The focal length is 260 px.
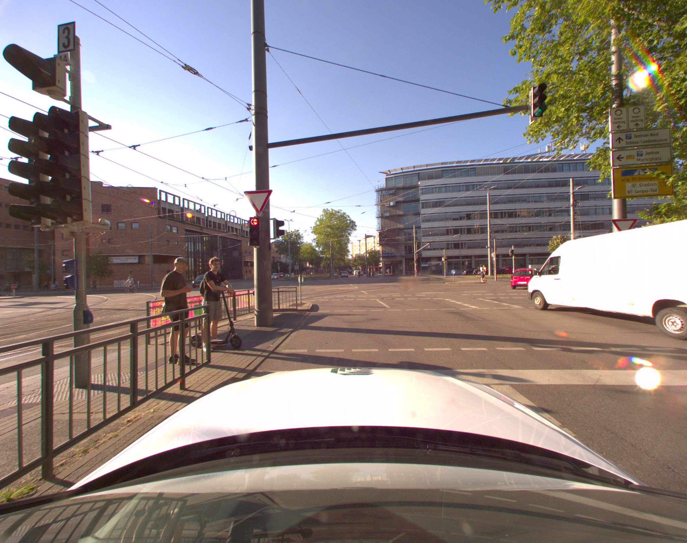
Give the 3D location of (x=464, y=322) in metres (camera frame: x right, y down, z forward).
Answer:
(3.38, 1.51, 7.47)

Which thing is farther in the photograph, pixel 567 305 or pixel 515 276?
pixel 515 276

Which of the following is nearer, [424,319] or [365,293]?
[424,319]

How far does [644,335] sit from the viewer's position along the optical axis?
19.1 ft

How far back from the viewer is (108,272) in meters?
46.7

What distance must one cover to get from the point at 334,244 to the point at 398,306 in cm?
5528

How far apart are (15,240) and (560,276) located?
276 feet

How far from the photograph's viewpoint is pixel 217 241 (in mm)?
68428

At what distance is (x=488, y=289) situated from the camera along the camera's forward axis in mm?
18130

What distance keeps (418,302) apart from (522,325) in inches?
222

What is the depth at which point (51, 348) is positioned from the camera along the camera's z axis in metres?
6.07

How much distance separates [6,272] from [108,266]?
990 inches

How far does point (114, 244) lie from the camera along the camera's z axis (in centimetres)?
5211

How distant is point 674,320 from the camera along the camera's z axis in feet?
18.5

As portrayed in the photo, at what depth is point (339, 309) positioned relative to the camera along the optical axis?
1067 cm

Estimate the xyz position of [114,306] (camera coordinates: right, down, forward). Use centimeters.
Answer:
(-1355, 208, 1490)

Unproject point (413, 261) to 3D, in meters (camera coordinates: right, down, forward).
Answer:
(17.06, -2.28, 67.22)

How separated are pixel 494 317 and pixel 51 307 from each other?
24.1m

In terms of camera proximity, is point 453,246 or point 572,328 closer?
point 572,328

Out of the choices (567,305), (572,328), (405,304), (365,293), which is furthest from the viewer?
(365,293)

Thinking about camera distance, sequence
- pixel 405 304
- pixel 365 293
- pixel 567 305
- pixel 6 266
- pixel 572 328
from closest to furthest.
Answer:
1. pixel 572 328
2. pixel 567 305
3. pixel 405 304
4. pixel 365 293
5. pixel 6 266

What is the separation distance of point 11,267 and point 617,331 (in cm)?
8880

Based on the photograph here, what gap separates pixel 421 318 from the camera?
8117 mm
